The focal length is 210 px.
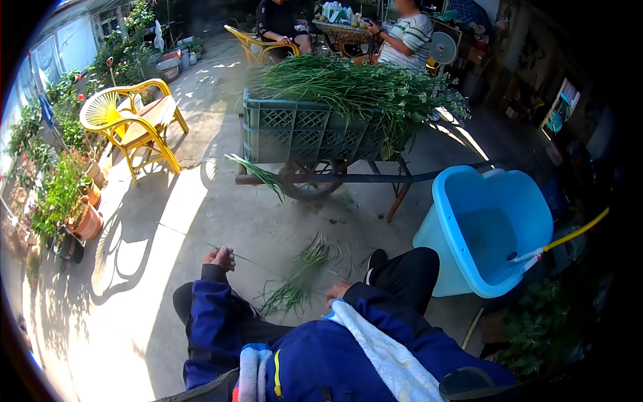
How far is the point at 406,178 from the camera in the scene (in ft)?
2.704

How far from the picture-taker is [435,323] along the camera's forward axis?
2.460 feet

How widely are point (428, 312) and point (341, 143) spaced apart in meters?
0.905

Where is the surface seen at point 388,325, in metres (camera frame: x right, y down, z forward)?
(0.184, 0.293, 0.397)

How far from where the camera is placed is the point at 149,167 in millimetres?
1385

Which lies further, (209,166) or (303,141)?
(209,166)

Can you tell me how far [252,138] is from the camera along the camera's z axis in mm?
647

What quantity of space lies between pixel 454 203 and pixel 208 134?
2623 mm

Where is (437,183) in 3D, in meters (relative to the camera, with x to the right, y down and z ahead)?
(0.483, -0.064, 0.675)

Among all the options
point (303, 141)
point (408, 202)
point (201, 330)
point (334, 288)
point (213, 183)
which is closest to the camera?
point (201, 330)

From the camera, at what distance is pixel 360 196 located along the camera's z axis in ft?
4.179

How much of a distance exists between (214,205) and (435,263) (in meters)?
1.201

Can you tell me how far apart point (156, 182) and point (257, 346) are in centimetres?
153.3

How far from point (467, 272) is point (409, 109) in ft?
1.931

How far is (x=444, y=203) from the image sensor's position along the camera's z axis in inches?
24.22

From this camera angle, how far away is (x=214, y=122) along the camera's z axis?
170.7 cm

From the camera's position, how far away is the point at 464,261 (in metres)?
0.502

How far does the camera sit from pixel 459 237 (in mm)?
544

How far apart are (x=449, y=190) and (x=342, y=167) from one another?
1.572m

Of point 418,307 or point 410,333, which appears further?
point 418,307

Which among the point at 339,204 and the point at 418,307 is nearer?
the point at 418,307

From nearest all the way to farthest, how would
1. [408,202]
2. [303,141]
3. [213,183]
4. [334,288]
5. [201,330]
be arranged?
[201,330], [334,288], [303,141], [408,202], [213,183]

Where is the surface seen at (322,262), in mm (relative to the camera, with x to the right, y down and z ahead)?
(63, 311, 1013)
